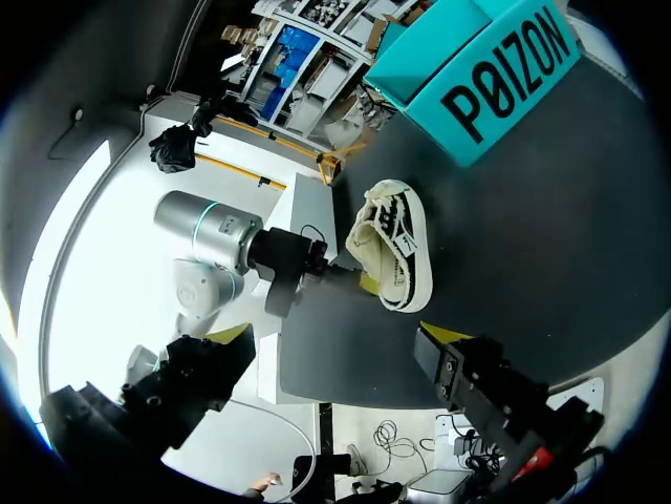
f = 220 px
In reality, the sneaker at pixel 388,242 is 13 cm wide.
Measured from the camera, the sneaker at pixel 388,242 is 31 cm away.
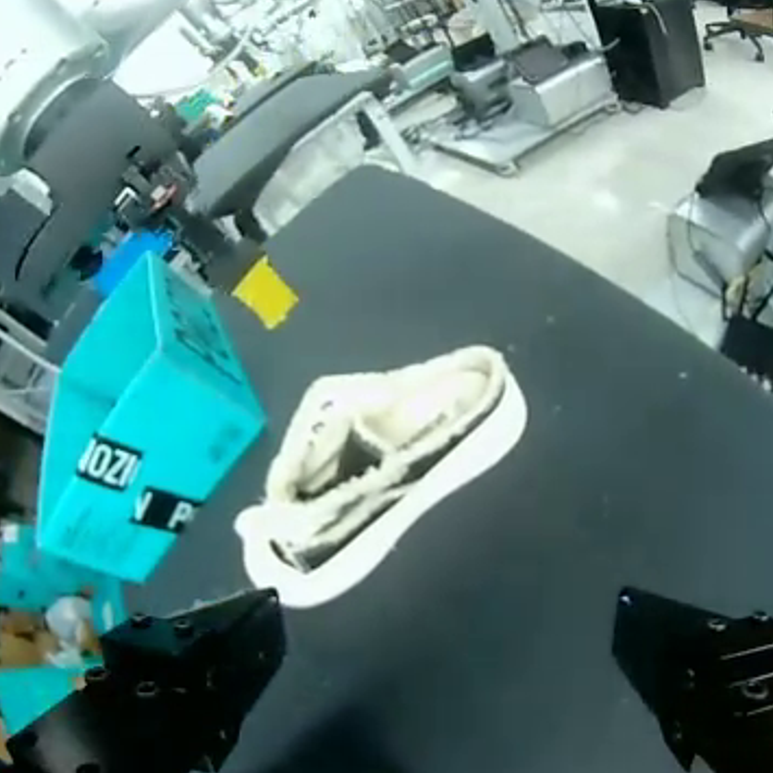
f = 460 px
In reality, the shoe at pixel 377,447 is 13 cm wide.
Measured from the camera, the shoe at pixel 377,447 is 30 cm away.
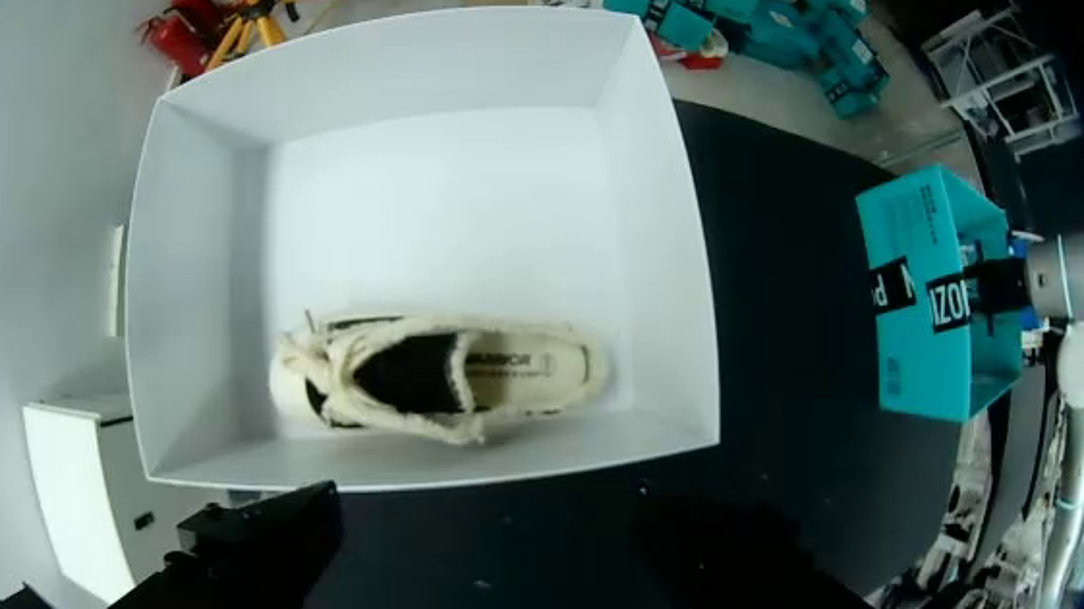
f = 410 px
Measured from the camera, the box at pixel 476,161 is 34 cm away.
